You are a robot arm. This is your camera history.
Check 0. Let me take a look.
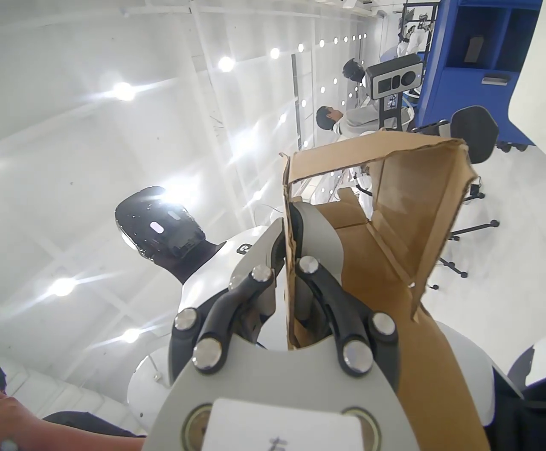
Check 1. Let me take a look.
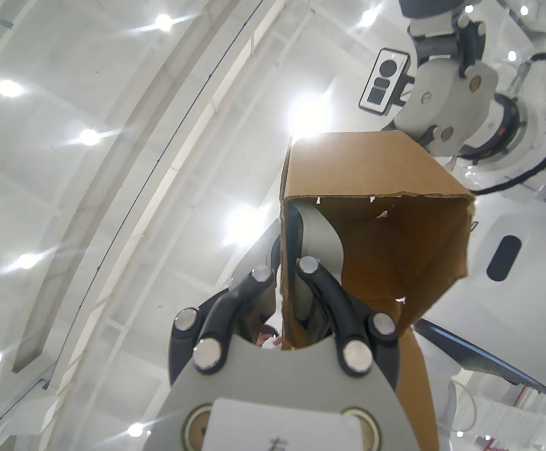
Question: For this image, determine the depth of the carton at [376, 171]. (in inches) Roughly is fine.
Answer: 4 in.

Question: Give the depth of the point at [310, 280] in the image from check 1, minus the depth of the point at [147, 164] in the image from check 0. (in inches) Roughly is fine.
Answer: -124 in.

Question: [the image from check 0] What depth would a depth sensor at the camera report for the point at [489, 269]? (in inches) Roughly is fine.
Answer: 58 in.

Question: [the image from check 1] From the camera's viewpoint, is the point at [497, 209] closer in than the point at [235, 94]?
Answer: Yes.

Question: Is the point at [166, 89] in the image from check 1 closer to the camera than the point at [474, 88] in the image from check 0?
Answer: No.

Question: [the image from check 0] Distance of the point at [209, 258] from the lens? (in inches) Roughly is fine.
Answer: 19 in.

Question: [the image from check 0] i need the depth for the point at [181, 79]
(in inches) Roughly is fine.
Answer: 132 in.

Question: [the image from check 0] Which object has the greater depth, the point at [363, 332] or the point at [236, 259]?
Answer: The point at [236, 259].

